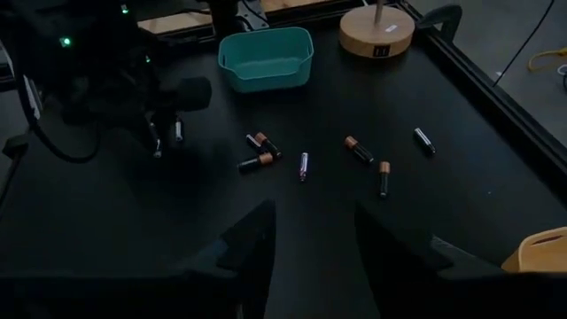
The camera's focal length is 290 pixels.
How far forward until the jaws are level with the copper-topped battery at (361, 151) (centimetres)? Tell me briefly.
About 28.2 cm, forward only.
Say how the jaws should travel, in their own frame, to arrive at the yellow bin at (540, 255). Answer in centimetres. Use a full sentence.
It's 25.2 cm right, 13.9 cm down and 14.6 cm forward in the gripper's frame.
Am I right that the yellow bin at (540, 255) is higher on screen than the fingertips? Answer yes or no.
No.
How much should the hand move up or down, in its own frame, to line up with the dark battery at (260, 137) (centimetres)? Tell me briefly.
Move the gripper 6.1 cm down.
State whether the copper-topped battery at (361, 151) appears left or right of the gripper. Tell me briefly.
The copper-topped battery at (361, 151)? right.
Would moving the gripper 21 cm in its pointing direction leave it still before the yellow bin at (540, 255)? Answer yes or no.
no
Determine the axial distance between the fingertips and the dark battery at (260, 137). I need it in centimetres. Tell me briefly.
Roughly 31.2 cm.
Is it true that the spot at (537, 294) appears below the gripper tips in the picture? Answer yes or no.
Yes.
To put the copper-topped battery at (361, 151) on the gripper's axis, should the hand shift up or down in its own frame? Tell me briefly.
You'd move down.
